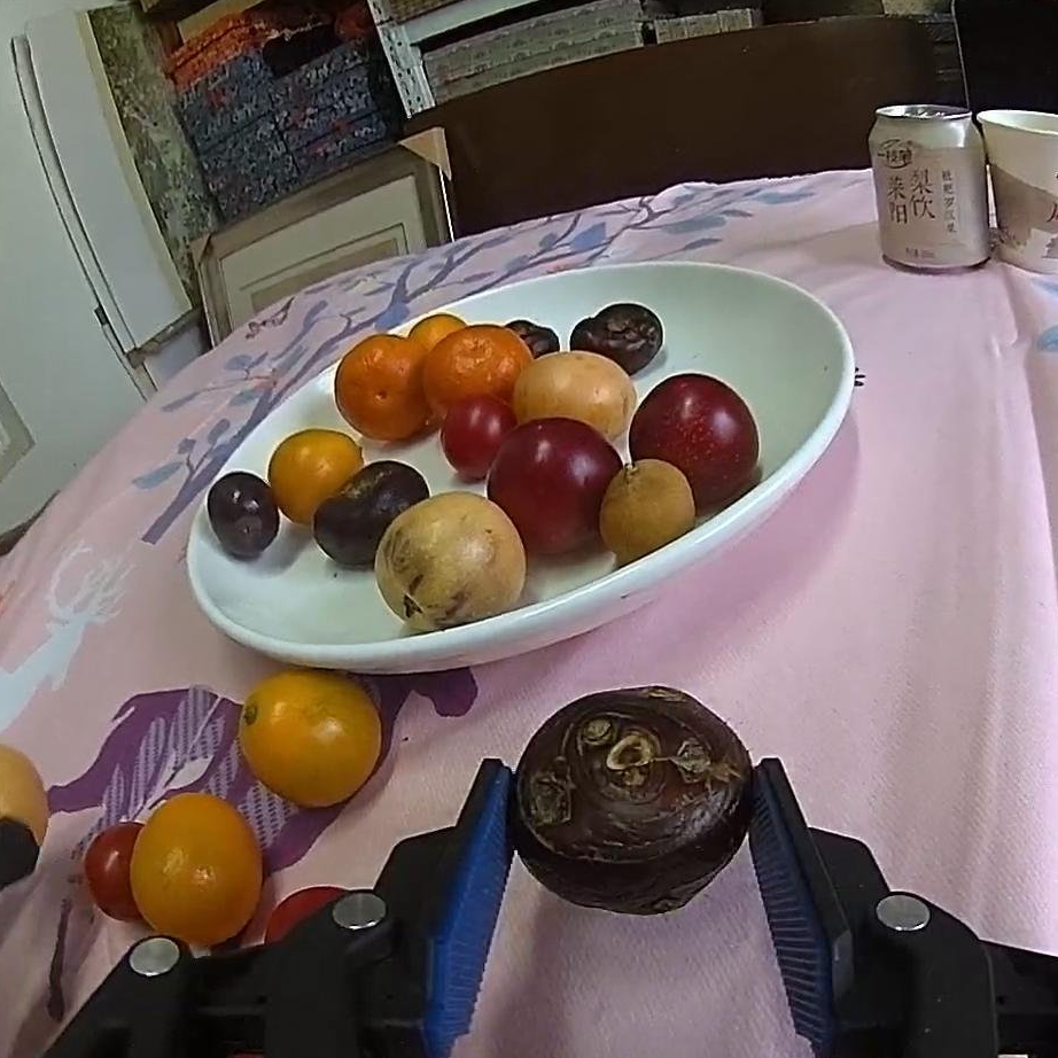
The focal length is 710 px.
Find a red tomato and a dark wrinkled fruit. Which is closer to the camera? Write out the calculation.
Red tomato: at (110, 856), depth ≈ 14.3 cm
Dark wrinkled fruit: at (627, 809), depth ≈ 10.3 cm
Compare the depths: 10.3 < 14.3
Answer: dark wrinkled fruit
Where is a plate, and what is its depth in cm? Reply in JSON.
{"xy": [767, 337], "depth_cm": 26.1}
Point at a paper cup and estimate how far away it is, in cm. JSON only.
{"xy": [1041, 156], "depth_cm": 25.3}
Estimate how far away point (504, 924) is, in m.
0.141
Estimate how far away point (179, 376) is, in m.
0.540
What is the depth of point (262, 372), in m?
0.468
